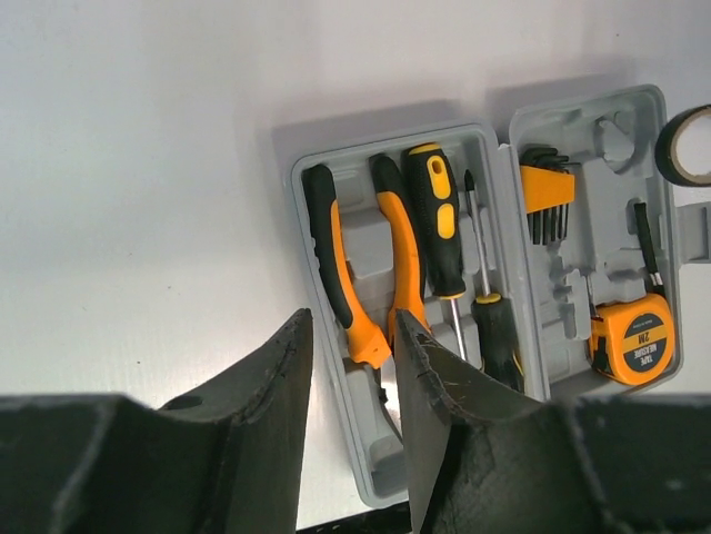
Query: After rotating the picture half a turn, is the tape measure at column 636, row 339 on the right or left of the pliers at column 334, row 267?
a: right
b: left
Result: b
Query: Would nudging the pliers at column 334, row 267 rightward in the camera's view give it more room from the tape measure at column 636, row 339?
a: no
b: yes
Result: a
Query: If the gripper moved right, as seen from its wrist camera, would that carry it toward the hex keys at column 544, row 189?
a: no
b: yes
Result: b
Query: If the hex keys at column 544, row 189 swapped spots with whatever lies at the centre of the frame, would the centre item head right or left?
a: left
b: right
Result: b
